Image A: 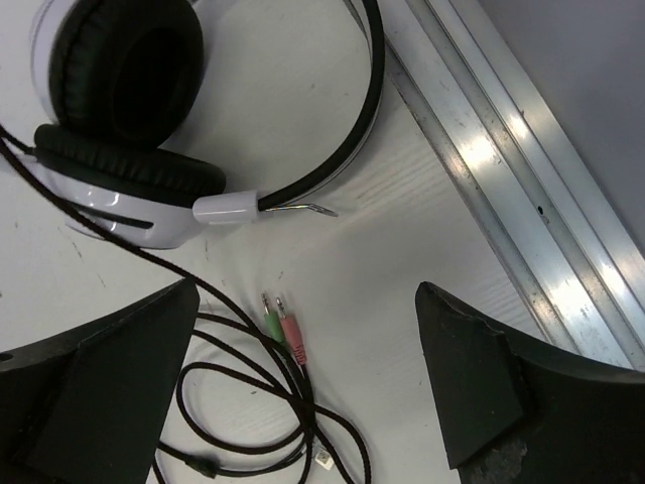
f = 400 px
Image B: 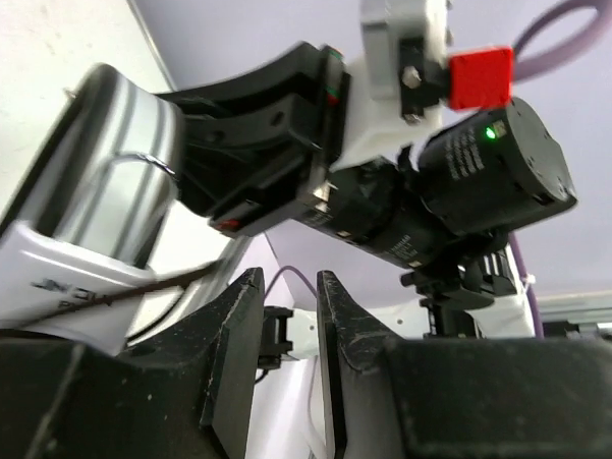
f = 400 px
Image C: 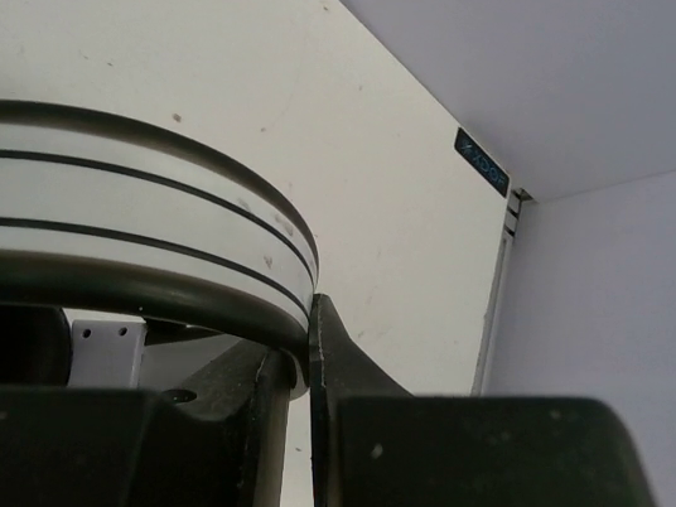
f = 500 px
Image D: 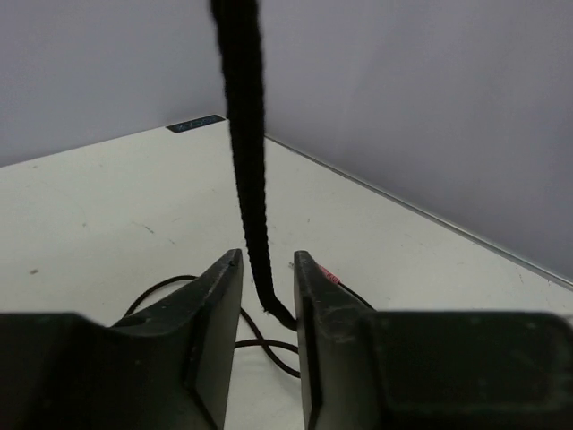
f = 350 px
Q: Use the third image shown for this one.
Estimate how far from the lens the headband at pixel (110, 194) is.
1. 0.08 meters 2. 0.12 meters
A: 1
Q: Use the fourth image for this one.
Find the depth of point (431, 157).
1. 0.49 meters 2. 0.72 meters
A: 1
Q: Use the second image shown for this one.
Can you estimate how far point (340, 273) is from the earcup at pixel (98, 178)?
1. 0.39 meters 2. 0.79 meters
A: 2
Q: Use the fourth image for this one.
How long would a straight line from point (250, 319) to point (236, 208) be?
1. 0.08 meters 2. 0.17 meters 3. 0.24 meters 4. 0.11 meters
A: 2
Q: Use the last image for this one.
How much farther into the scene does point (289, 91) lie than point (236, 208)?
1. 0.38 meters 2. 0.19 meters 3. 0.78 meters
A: 2
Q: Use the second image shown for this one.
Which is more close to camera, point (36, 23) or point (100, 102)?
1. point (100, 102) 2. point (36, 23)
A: 1
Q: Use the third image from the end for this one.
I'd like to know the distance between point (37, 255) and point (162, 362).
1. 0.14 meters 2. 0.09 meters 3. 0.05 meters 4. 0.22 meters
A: 2
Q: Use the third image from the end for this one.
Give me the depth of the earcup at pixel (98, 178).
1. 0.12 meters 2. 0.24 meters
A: 1
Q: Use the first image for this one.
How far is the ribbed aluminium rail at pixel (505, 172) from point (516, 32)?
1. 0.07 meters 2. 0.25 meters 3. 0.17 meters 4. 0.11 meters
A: 1
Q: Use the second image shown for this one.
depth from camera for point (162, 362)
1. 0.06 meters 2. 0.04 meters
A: 1
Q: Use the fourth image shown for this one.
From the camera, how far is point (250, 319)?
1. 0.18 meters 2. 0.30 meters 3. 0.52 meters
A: 2
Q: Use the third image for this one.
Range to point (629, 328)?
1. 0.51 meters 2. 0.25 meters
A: 1
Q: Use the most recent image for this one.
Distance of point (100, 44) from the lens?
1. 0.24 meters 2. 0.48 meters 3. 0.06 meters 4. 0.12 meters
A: 2
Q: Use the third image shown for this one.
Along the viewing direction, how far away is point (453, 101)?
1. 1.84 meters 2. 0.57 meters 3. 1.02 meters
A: 2
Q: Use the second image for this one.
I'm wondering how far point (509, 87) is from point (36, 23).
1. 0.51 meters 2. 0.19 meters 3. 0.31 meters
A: 1
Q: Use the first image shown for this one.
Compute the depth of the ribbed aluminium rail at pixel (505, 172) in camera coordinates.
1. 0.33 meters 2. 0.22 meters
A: 2
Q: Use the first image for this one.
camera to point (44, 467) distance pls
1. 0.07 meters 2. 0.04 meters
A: 1
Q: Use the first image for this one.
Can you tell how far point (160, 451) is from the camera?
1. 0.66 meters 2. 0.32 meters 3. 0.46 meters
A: 2
